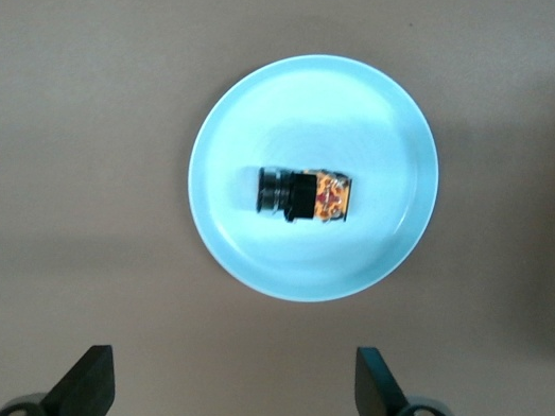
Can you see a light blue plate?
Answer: Yes.
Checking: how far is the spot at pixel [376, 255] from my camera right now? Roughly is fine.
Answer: 34cm.
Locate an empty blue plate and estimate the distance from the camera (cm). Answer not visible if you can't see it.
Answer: not visible
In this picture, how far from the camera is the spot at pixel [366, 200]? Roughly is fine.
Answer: 33cm.
